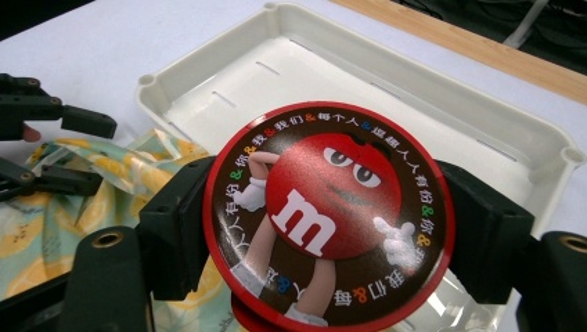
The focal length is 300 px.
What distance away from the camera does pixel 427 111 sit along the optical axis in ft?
0.953

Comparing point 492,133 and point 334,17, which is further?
point 334,17

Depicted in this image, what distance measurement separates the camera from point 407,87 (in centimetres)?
29.9

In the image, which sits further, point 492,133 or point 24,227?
point 492,133

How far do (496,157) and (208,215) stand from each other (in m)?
0.272

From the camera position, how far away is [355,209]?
79 millimetres

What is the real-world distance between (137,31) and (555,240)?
1.469ft

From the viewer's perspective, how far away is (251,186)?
8.3 centimetres

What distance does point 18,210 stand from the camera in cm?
19.3

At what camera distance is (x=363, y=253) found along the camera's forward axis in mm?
74

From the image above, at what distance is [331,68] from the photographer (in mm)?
328

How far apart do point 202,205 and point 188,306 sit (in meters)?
0.151

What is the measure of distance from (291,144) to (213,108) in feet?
0.757

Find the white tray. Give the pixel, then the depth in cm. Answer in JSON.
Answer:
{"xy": [416, 89], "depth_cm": 29.4}

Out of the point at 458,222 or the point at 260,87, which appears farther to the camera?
the point at 260,87

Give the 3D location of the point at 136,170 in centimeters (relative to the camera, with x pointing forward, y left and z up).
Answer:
(16.3, 8.5, -0.3)

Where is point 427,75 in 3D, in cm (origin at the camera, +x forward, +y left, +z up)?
(27.7, -12.4, 8.4)

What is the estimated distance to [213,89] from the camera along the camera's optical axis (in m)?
0.315
